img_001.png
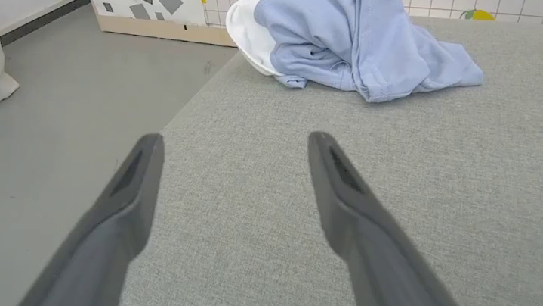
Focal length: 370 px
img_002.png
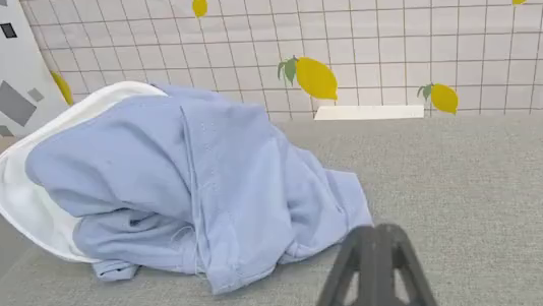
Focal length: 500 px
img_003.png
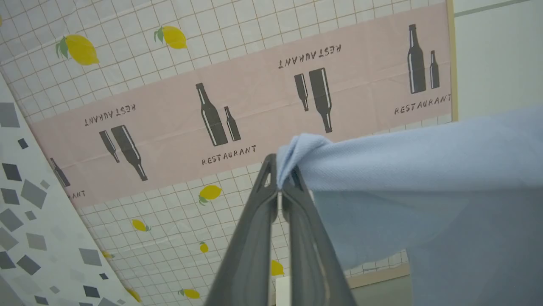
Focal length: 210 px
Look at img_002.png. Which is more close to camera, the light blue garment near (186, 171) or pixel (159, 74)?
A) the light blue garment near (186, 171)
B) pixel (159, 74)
A
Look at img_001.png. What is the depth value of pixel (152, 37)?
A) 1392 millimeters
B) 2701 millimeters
A
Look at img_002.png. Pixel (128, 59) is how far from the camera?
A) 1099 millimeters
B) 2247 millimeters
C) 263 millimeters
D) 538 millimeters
A
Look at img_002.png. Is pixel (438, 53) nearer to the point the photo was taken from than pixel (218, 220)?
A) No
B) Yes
A
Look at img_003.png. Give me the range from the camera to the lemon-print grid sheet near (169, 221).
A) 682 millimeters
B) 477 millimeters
A
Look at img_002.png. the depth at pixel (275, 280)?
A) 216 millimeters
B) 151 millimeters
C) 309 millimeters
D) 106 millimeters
C
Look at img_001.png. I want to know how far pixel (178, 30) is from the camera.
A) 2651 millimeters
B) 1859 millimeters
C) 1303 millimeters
C
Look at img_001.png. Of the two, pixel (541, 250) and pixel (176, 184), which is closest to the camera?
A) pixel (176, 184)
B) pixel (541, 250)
B
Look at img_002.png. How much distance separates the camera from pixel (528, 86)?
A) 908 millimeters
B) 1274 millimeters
A
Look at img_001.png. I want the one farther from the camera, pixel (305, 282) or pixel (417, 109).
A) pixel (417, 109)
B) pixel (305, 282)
A
